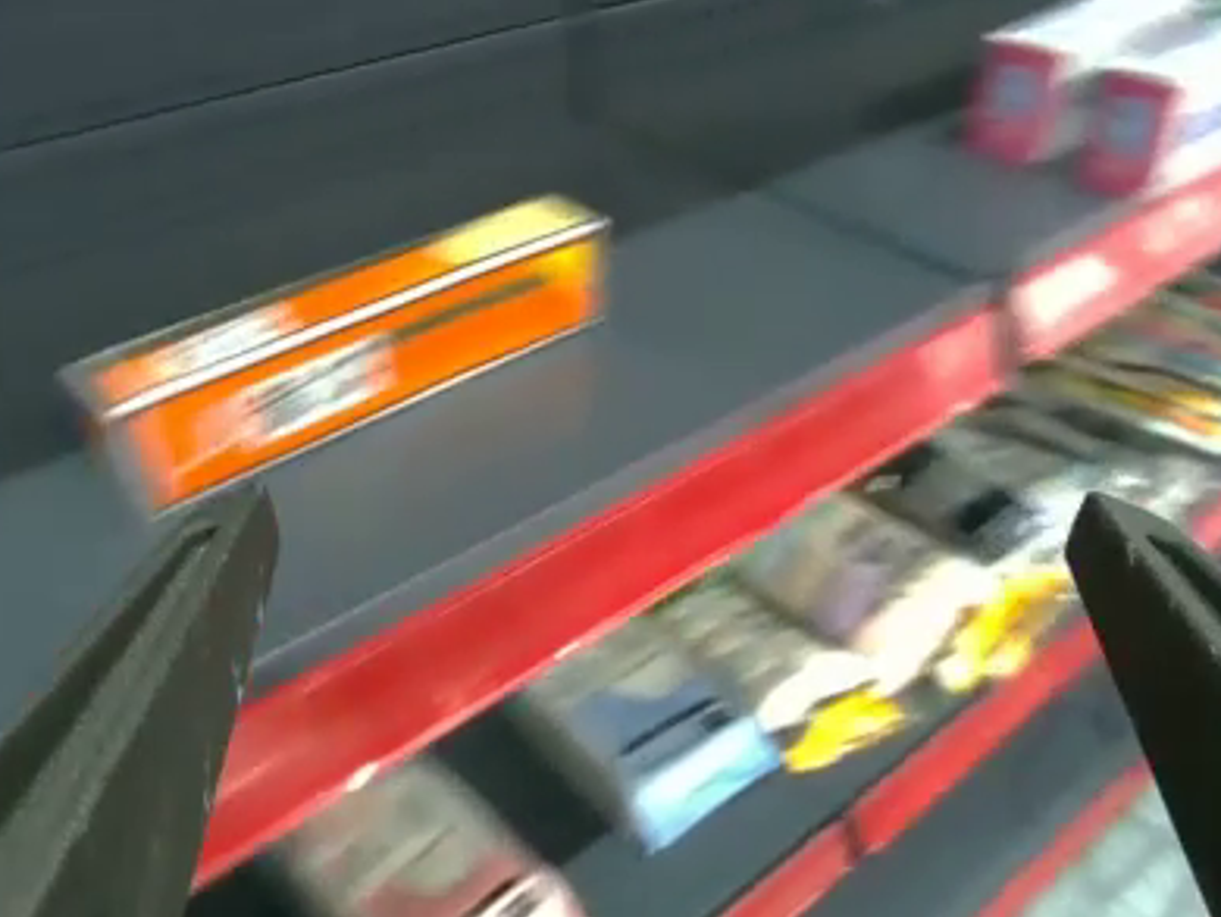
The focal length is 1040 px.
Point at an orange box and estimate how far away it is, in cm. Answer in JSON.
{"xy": [245, 383], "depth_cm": 33.7}
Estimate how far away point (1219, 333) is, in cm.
117.5
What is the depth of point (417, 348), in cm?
37.6
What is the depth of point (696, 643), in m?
0.814
